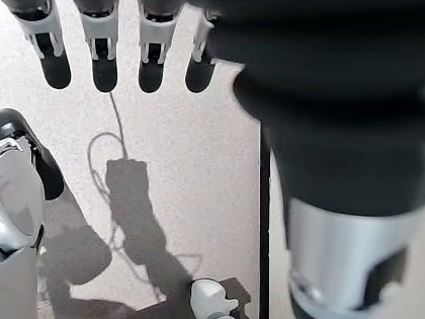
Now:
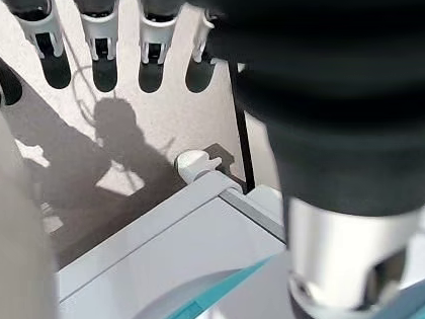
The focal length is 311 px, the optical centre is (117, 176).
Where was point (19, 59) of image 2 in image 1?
[66, 161]
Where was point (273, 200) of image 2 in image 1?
out of view
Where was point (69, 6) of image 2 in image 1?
[123, 127]
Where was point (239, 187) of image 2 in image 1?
out of view
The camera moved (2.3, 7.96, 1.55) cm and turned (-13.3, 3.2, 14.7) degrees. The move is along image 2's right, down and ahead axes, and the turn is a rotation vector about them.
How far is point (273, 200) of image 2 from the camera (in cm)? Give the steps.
In image 1: out of view, so can't triangulate
Estimated depth ≈ 62.6 cm
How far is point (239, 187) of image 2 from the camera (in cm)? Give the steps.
In image 1: out of view, so can't triangulate
Estimated depth ≈ 69.5 cm
